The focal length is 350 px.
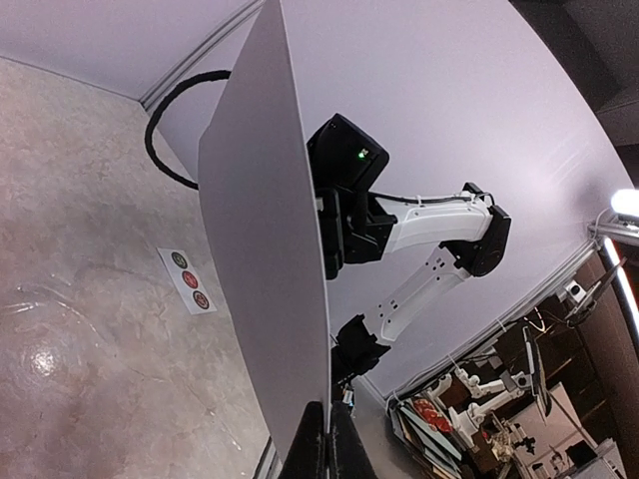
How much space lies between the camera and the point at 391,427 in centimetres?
76.1

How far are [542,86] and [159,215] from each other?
3.010ft

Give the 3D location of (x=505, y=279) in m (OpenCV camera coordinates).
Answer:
(0.458, 0.098, 0.791)

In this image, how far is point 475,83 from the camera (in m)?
0.738

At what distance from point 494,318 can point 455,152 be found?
425 mm

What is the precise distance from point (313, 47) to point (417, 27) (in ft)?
0.868

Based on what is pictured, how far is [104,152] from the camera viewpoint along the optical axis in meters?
0.497

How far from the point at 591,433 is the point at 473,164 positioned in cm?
477.2

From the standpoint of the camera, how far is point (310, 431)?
2.97 inches

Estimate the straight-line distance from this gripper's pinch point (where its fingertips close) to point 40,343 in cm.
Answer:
27.6

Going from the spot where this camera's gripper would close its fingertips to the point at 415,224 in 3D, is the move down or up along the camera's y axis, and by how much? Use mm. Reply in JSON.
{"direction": "up", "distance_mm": 70}

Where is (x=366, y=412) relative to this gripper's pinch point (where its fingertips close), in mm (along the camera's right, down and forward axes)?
(100, 327, 614)

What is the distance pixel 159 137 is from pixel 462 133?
71.4cm

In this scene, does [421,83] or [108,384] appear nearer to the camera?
[108,384]

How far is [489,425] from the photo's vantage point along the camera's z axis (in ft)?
10.100

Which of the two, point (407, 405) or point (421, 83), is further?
point (407, 405)

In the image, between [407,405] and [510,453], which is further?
[510,453]

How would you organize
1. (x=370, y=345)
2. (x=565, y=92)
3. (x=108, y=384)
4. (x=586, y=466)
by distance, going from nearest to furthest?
(x=108, y=384)
(x=370, y=345)
(x=565, y=92)
(x=586, y=466)

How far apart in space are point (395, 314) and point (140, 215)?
44.1 cm

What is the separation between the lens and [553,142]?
2.397 ft

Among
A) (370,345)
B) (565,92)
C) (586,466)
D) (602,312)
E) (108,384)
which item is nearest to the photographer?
(108,384)

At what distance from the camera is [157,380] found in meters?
0.324

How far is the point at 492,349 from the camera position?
2.628 ft

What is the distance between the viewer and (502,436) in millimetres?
2909

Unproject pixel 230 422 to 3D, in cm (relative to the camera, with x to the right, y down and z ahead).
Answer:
(-10.8, 21.7, 37.2)

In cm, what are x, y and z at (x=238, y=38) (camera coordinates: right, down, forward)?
(-21.3, -52.0, 79.1)

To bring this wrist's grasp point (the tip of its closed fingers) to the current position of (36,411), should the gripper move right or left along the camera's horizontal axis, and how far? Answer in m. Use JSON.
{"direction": "left", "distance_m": 0.217}
